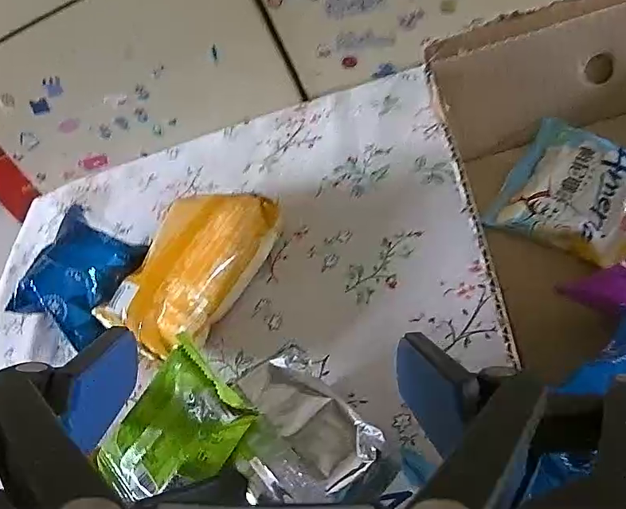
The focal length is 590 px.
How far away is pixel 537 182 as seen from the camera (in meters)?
0.281

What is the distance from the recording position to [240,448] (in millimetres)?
247

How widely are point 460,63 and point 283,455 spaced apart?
0.201m

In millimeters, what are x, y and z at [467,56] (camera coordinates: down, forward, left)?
(-96, 274, -78)

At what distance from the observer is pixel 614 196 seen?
0.824 feet

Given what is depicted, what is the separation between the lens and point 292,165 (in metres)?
0.407

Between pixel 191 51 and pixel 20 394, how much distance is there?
37.2cm

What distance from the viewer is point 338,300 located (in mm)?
315

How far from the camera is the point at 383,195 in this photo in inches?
13.86

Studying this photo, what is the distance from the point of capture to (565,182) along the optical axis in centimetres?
27.1

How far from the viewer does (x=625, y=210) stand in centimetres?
24.3

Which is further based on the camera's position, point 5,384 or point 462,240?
point 462,240

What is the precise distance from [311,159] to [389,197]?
3.06 inches

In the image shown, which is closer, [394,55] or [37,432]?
[37,432]

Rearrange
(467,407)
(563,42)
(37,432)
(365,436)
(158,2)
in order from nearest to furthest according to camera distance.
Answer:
(37,432) → (467,407) → (365,436) → (563,42) → (158,2)

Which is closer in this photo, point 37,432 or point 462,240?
point 37,432

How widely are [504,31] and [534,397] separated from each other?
9.07 inches

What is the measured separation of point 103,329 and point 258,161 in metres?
0.165

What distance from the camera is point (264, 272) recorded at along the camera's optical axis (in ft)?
1.141

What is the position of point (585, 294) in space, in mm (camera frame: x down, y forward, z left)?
(17, 215, -107)

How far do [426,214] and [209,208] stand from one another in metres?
0.124

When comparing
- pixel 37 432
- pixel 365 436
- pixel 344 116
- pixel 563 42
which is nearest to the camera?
pixel 37 432

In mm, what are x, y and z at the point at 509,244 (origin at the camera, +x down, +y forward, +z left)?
(-4, 285, -98)
